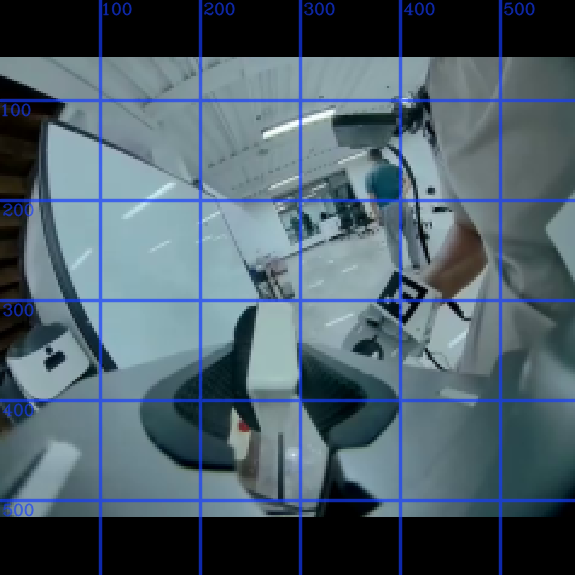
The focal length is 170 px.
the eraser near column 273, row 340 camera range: 0.09 metres
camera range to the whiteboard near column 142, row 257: 0.34 metres
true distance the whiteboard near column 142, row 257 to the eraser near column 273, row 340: 0.45 metres
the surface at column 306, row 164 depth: 4.06 metres
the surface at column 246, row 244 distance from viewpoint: 4.63 metres
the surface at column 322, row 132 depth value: 2.74 metres
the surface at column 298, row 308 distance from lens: 2.77 metres
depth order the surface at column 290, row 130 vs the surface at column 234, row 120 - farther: the surface at column 290, row 130
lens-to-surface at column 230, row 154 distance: 2.36 metres
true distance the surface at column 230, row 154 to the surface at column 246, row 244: 2.55 metres
